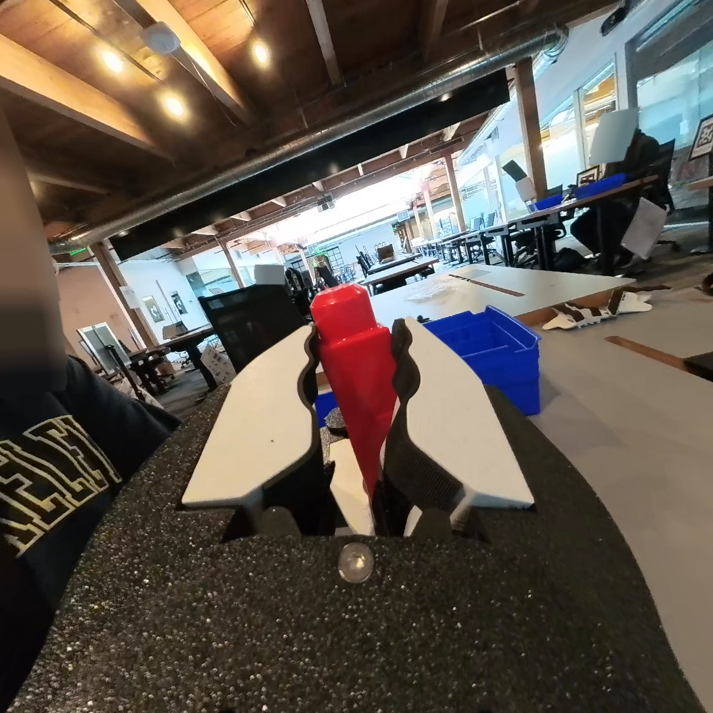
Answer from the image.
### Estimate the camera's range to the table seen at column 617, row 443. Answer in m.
0.29

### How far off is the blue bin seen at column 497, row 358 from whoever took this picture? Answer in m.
0.34

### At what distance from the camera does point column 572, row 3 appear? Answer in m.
3.70

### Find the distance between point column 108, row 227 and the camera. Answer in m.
4.67

